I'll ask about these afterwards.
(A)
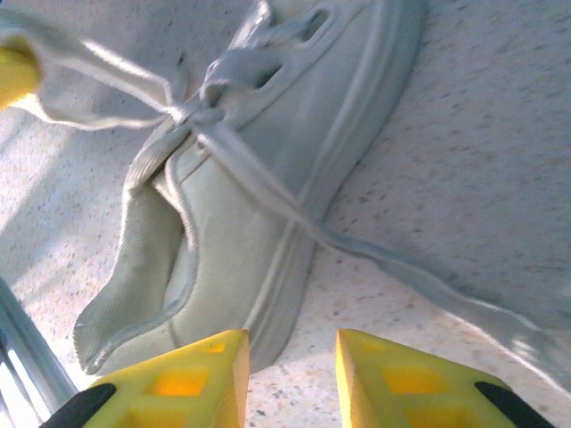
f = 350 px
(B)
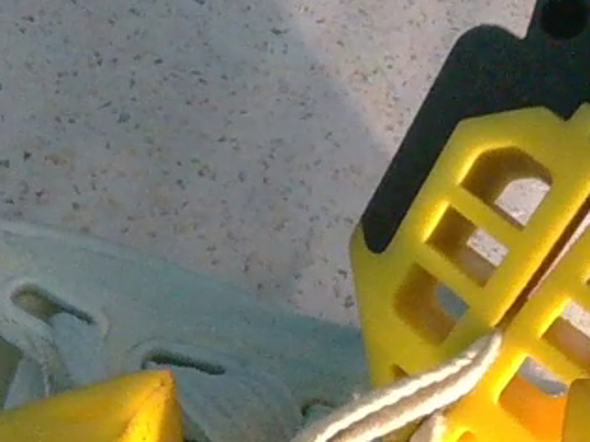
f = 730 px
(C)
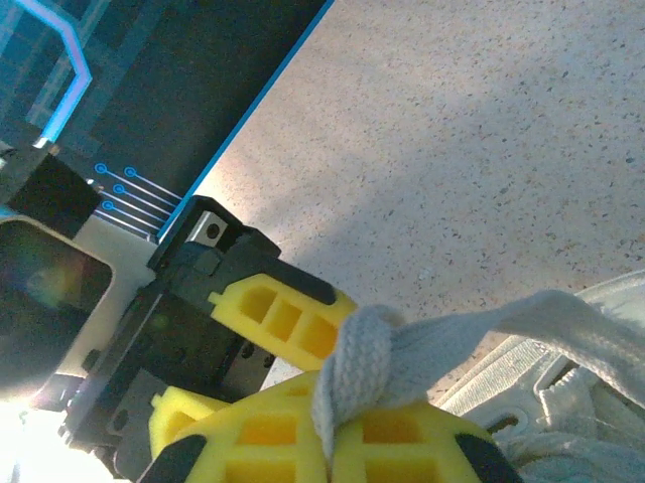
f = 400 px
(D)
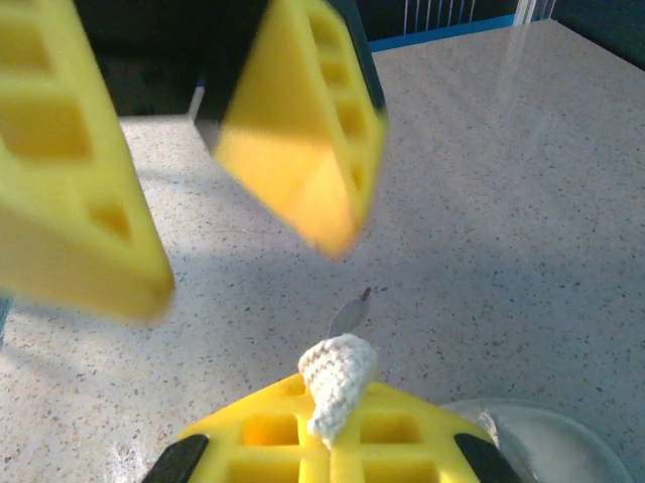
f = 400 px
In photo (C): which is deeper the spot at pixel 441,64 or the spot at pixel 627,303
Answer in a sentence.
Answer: Of the spot at pixel 441,64 and the spot at pixel 627,303, the one sitting further away is the spot at pixel 441,64.
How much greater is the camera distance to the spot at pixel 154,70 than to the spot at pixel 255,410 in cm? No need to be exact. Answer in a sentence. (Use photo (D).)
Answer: Relative to the spot at pixel 255,410, the spot at pixel 154,70 is further back by 4 cm.
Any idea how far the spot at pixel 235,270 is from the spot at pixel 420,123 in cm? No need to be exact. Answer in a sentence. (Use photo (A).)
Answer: The spot at pixel 235,270 and the spot at pixel 420,123 are 12 cm apart.
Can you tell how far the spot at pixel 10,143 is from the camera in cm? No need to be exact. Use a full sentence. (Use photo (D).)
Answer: The distance between the camera and the spot at pixel 10,143 comes out to 5 cm.
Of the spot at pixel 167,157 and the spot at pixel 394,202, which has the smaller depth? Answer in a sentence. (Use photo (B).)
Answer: The spot at pixel 167,157 and the spot at pixel 394,202 differ in depth, and the closer of them is the spot at pixel 394,202.
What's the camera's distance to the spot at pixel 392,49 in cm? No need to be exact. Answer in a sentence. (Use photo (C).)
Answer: From where the picture was taken, the spot at pixel 392,49 is about 40 cm away.
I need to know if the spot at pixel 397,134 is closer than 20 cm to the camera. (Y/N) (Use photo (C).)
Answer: N
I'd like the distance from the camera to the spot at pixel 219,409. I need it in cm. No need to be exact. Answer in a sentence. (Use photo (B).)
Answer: The spot at pixel 219,409 lies at roughly 13 cm from the camera.
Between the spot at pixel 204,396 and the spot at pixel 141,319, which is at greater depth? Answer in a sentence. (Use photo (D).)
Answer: Between the spot at pixel 141,319 and the spot at pixel 204,396, the one that lies farther from the camera is the spot at pixel 204,396.
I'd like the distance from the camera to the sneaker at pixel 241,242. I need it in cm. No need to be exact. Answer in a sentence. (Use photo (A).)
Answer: The sneaker at pixel 241,242 is at a depth of 14 cm.
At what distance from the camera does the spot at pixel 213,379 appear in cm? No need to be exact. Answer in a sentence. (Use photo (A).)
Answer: The spot at pixel 213,379 is at a depth of 7 cm.
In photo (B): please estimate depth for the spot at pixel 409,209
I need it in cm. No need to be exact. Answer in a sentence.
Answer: The z-distance from the camera to the spot at pixel 409,209 is 11 cm.
